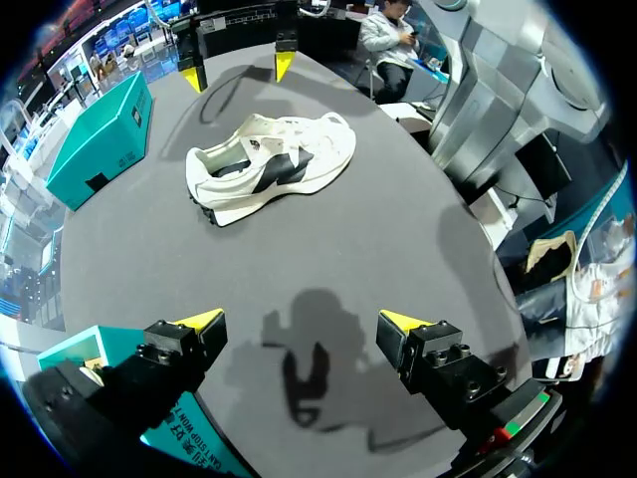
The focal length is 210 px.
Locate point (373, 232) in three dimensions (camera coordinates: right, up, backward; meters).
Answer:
(0.101, 0.008, -0.327)

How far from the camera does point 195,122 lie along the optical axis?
411 millimetres

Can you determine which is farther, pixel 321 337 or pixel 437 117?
pixel 437 117

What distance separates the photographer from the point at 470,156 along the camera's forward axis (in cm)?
54.6

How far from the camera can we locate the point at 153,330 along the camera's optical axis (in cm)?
6.2

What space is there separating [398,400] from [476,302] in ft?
0.737

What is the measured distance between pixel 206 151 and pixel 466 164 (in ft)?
2.630

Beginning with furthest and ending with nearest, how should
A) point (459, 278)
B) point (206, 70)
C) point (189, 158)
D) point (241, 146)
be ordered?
point (206, 70)
point (459, 278)
point (241, 146)
point (189, 158)

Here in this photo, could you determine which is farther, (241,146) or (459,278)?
(459,278)

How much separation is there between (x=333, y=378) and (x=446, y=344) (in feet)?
0.748

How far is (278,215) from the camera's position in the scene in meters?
0.327

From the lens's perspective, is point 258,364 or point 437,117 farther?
point 437,117

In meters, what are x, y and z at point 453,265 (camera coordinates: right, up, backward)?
(0.256, -0.051, -0.313)

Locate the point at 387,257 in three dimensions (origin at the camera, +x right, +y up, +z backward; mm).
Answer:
(120, -31, -312)

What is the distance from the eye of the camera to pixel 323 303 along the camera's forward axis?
0.281m

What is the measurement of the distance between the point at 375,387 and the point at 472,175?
0.785 metres

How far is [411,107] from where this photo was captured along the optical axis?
0.860 metres

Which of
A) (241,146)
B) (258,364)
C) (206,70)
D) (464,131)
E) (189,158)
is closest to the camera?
(189,158)

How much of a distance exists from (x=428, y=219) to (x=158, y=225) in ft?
1.607

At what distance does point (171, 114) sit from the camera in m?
0.430

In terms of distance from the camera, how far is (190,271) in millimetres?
282

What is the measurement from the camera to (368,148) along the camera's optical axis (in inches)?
15.69

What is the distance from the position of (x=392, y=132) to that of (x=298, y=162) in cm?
29.1
